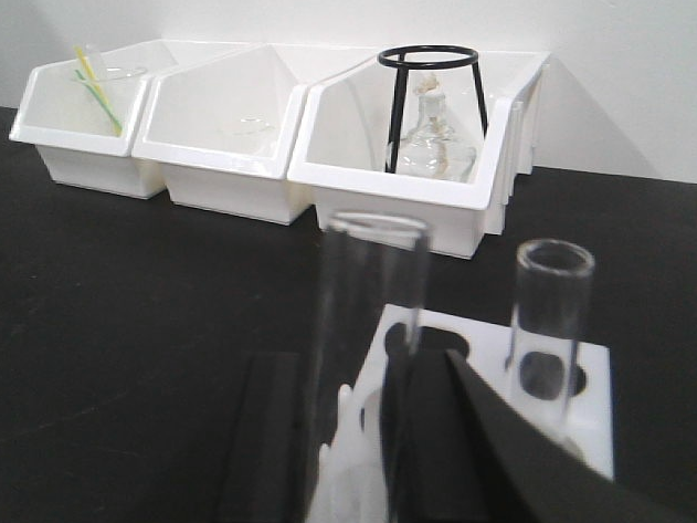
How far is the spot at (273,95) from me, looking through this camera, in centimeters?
Approximately 62.2 centimeters.
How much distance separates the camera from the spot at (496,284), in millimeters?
Approximately 377 millimeters.
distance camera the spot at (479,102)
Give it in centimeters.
Approximately 46.0 centimeters.
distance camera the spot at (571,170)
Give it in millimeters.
Approximately 545 millimeters.
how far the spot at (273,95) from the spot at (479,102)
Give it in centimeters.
Approximately 26.1 centimeters.
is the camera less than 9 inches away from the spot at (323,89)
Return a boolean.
False
